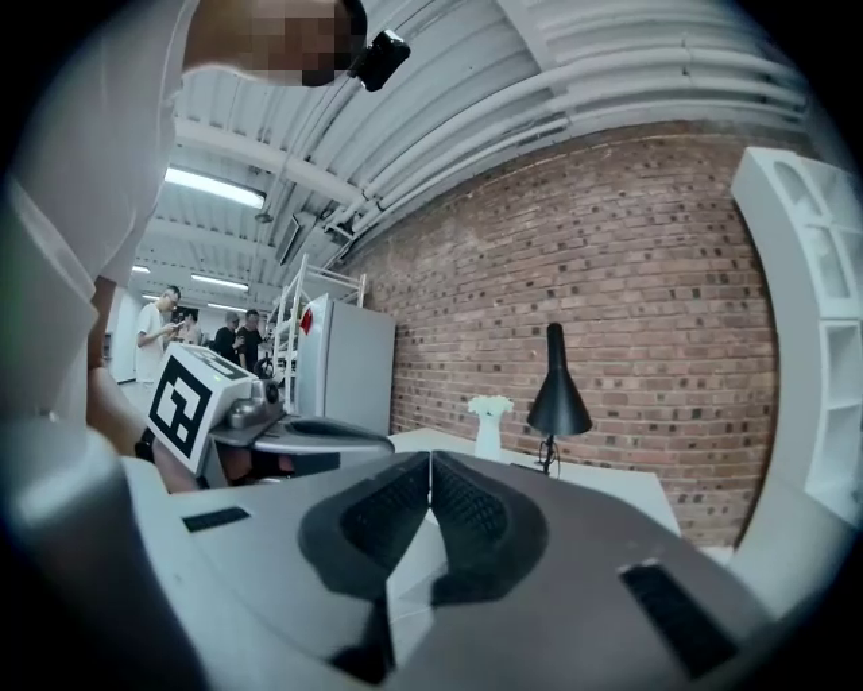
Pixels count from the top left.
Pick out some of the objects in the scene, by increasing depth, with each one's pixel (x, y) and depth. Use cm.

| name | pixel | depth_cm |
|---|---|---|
| black desk lamp | [558, 409] | 36.6 |
| white vase | [487, 446] | 63.9 |
| grey refrigerator | [344, 365] | 116.8 |
| white metal rack | [343, 288] | 185.5 |

